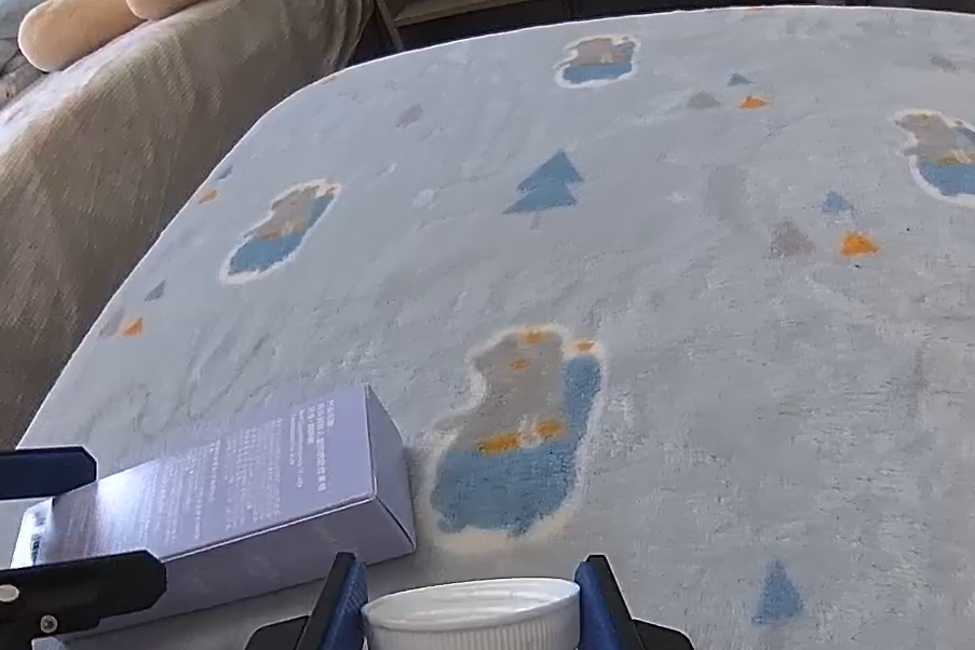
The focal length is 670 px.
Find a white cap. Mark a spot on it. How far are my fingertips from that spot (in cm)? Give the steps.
Where the fingertips would meet: pixel (477, 589), depth ≈ 12.9 cm
White cap: pixel (484, 630), depth ≈ 9.9 cm
Ahead = object depth - fingertip depth = 9.9 - 12.9 = -3.0 cm
Right of the fingertips ≈ 0.1 cm
Down from the fingertips ≈ -0.2 cm
Straight-line distance = √(ahead² + right² + down²) = √((-3.0)² + 0.1² + (-0.2)²) = 3.0 cm
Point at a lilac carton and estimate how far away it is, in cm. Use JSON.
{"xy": [251, 509], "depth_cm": 17.7}
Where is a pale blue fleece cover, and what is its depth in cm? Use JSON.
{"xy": [916, 371], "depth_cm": 17.7}
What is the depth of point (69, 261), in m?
0.71
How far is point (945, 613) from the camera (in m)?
0.13
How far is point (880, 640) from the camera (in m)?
0.13
